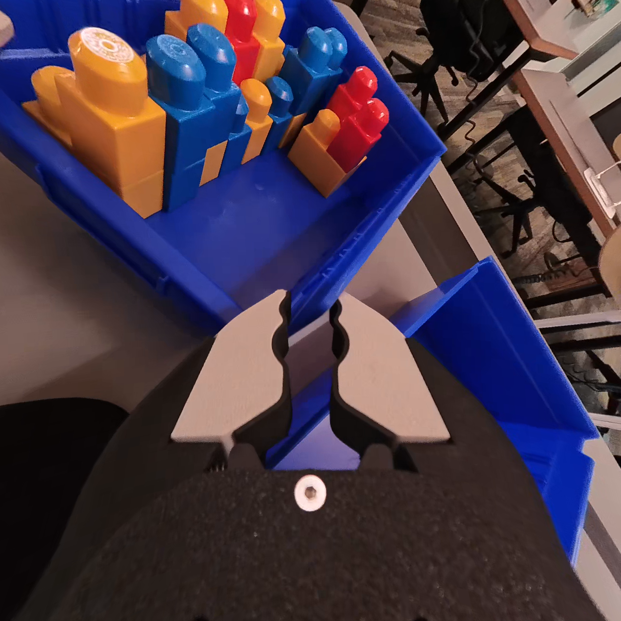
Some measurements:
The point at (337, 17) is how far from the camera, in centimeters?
It's about 24.9cm away.
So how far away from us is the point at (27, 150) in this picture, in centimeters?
Depth: 11.9cm.
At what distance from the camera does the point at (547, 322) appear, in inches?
It's about 13.2in away.
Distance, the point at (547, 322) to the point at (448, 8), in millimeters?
Around 2080mm.
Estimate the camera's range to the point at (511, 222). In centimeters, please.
Around 220.6cm.
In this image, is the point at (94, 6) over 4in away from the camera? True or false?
true
